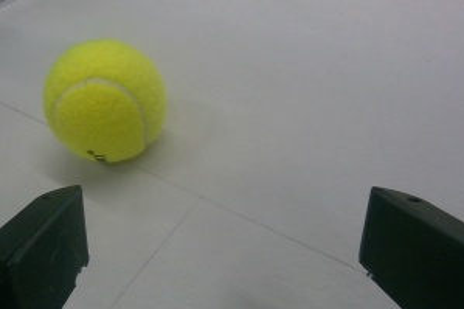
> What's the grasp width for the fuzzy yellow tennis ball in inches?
I'd estimate 2.4in.
